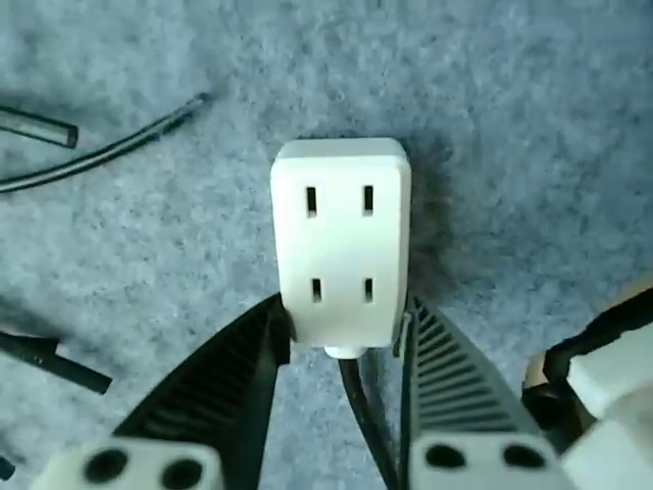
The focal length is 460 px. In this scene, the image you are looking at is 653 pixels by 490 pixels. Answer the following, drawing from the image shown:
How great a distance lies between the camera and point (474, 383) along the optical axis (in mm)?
91

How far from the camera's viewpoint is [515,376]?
0.466 feet

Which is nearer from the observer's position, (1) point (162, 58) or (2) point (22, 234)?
(1) point (162, 58)

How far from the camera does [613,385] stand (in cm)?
12.7

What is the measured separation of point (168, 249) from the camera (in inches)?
4.97

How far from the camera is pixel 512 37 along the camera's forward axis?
0.101 meters

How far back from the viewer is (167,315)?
0.446ft

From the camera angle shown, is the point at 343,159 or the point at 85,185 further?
the point at 85,185

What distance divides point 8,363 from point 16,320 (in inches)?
0.73

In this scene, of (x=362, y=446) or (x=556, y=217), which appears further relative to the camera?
(x=362, y=446)

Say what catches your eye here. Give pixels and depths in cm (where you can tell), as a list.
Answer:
- white outlet block (339, 235): 10.4 cm
- dark cord (359, 407)

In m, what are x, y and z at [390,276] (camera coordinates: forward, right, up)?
(0.108, 0.015, -0.007)

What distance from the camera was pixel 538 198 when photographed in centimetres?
11.7

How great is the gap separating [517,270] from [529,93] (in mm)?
46

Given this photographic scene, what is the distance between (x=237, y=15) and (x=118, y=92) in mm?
33

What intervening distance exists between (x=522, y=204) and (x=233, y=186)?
0.243 ft

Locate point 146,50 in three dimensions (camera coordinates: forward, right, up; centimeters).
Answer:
(10.4, -4.0, 4.4)

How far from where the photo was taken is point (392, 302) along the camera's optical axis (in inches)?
4.36
